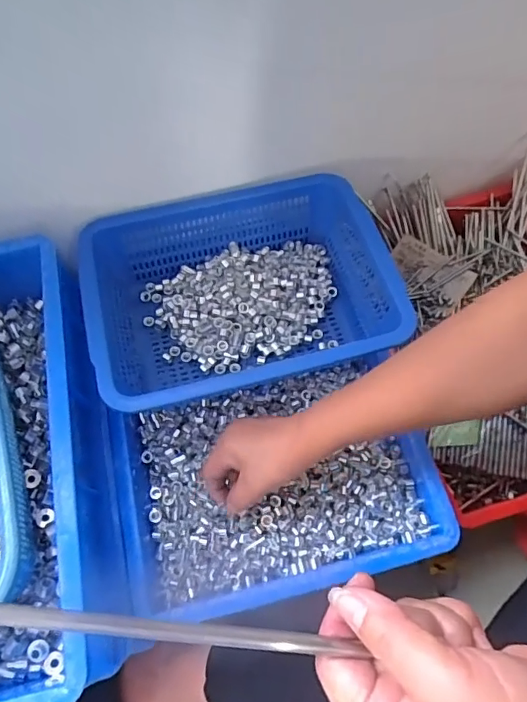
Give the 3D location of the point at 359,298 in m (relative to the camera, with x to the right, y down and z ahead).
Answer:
(0.108, -0.060, 0.565)

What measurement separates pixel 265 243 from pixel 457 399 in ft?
1.08

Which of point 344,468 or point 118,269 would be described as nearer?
point 344,468

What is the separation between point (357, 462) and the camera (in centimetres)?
51.8

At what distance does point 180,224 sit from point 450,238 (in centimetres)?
37.4

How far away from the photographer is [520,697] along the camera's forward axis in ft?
0.62

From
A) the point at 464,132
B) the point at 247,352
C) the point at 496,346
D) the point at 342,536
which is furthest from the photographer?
the point at 464,132

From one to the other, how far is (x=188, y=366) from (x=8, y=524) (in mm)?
247

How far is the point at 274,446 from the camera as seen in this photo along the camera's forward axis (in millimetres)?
433

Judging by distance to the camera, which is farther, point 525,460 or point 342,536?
point 525,460

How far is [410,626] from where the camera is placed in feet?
0.70

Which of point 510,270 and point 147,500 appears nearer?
point 147,500

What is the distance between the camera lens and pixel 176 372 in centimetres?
56.3

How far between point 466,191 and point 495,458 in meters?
0.39

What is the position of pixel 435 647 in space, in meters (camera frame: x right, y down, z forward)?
(0.069, 0.120, 0.204)

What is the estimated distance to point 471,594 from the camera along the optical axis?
62.9cm

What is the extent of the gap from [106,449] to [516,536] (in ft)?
1.66

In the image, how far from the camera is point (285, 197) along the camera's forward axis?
0.58m

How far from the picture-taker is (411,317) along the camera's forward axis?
18.95 inches

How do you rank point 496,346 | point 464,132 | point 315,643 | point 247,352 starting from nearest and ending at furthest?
point 315,643, point 496,346, point 247,352, point 464,132

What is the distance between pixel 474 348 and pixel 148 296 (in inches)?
15.20

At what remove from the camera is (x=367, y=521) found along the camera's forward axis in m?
0.51

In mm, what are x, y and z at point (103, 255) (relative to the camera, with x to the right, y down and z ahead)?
(-175, -105, 544)
